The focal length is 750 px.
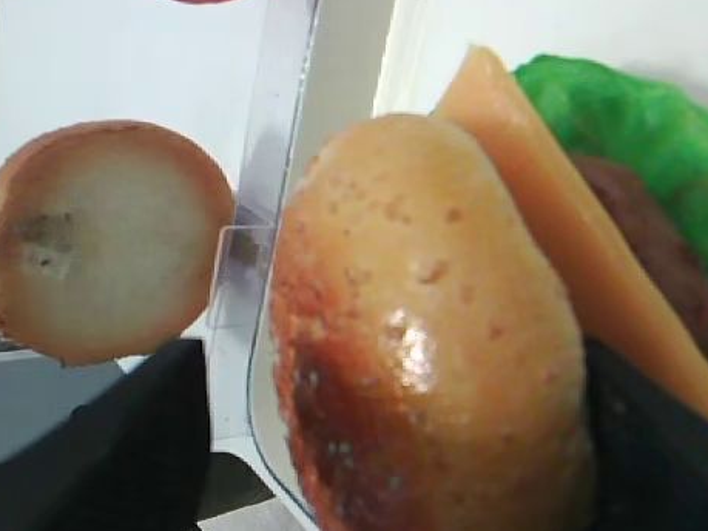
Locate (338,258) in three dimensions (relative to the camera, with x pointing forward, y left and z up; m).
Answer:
(0.106, 0.002, 0.001)

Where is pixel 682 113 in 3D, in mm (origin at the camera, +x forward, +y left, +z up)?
(143, -64, 29)

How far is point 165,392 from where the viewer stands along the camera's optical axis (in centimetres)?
10.2

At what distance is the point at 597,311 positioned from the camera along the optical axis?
0.12 metres

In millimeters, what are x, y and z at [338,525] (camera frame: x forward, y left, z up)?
(115, 2, -39)

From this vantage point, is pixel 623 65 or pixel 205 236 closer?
pixel 623 65

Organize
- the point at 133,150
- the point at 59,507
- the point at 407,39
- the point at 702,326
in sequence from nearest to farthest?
the point at 59,507
the point at 702,326
the point at 407,39
the point at 133,150

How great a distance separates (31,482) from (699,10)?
16.1 cm

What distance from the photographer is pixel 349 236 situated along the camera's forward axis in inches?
4.11

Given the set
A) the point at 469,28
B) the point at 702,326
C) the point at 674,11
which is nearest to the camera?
the point at 702,326

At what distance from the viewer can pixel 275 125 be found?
26.1cm

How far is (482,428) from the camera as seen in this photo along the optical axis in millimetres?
93

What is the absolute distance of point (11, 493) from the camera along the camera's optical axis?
77mm

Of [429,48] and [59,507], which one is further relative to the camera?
[429,48]

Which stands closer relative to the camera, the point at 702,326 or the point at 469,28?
the point at 702,326

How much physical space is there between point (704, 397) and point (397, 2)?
17.1 cm

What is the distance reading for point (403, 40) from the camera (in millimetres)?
241

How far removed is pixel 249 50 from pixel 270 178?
0.237 feet

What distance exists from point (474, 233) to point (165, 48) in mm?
323

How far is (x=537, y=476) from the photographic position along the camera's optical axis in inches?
3.75

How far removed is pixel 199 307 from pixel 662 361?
23.1cm

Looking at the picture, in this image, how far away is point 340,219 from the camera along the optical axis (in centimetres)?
10.6

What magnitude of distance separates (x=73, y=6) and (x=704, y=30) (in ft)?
1.37
